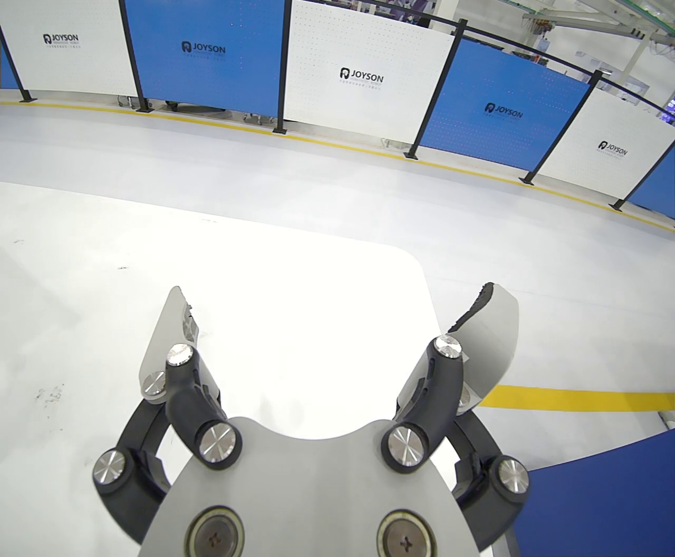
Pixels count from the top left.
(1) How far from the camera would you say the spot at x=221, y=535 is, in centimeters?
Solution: Roughly 4.6 centimeters from the viewpoint.
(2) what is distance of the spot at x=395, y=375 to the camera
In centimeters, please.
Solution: It's about 28.4 centimeters away.
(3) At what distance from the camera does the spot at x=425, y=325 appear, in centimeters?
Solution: 33.6 centimeters or so.
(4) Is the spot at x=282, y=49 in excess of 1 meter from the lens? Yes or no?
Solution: yes
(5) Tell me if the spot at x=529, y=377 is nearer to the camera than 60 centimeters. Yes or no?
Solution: no
